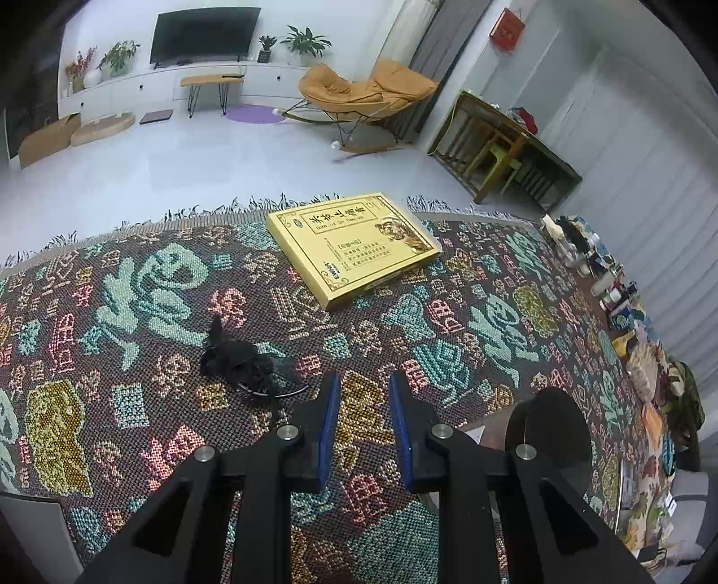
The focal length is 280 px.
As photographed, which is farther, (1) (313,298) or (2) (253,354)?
(1) (313,298)

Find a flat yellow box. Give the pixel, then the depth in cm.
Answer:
(354, 247), 31.8 cm

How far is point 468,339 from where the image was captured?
32.8 cm

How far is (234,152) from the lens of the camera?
1.25 meters

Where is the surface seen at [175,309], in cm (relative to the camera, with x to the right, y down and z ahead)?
(-17.9, 0.1, 22.1)

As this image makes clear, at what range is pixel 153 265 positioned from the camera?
0.762ft

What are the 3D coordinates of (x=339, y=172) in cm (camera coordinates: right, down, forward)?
(-12.9, -76.3, 141.1)

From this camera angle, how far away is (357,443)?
218mm

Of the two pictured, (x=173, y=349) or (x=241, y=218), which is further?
(x=241, y=218)

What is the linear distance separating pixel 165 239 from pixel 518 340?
49.1cm

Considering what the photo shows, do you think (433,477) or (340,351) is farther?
(340,351)

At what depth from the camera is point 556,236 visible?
0.76 meters

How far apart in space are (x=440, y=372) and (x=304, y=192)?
116.9 centimetres

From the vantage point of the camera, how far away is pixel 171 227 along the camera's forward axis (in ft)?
0.87

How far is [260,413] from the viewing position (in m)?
0.20

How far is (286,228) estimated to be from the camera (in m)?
0.30

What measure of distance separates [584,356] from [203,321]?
2.108 feet

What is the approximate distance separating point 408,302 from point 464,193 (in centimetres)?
187.4
